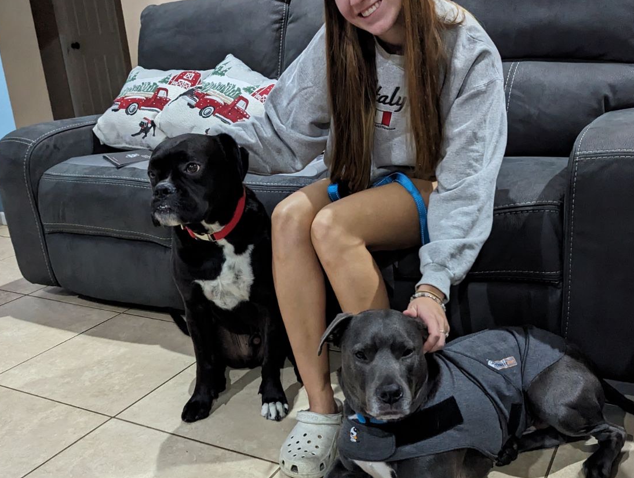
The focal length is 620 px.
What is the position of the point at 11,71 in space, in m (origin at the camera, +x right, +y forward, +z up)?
(-2.41, 5.01, 1.33)

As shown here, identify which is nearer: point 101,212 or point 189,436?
point 189,436

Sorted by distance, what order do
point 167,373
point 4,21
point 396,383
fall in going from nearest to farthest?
point 396,383 → point 167,373 → point 4,21

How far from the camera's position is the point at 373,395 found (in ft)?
3.52

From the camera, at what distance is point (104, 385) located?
1.81 meters

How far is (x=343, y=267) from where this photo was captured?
137 cm

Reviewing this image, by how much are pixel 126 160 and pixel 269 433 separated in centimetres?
118

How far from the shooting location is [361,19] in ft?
4.32

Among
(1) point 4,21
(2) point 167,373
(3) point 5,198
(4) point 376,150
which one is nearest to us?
(4) point 376,150

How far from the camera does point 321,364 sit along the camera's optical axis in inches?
56.3

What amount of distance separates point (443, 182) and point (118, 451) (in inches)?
39.1

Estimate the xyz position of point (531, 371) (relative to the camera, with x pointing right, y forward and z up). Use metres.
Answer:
(0.44, 1.25, -0.27)

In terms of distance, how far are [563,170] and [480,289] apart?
37 centimetres

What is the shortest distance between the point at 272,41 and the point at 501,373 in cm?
169

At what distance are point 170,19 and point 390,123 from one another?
1.57m

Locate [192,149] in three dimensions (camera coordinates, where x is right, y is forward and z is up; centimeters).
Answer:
(-29, 148, 21)

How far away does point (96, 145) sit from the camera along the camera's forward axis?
8.39ft

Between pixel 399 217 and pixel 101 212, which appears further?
pixel 101 212

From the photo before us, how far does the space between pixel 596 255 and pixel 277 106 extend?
87 centimetres

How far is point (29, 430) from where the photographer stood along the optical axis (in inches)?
64.0

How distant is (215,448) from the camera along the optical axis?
4.84ft

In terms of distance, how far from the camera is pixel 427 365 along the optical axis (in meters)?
1.17

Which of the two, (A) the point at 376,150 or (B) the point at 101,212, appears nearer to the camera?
(A) the point at 376,150
